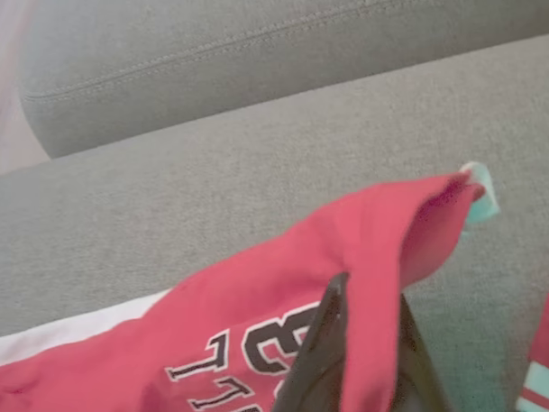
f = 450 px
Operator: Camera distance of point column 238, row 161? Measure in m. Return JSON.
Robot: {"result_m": 0.28}
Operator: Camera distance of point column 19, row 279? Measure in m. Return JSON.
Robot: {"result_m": 0.30}
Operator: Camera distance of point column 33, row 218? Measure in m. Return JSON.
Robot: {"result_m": 0.33}
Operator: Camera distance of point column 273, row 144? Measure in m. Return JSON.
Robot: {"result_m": 0.28}
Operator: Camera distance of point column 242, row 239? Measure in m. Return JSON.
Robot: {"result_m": 0.24}
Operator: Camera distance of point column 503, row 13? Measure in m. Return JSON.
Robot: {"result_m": 0.33}
